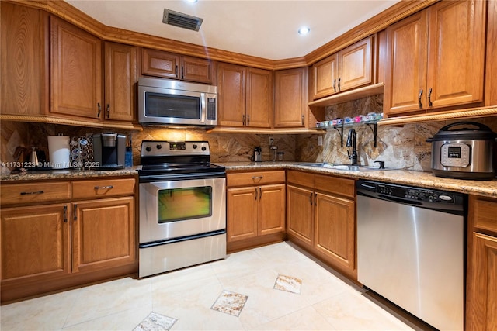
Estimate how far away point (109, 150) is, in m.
2.090
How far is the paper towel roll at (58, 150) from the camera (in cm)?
205.7
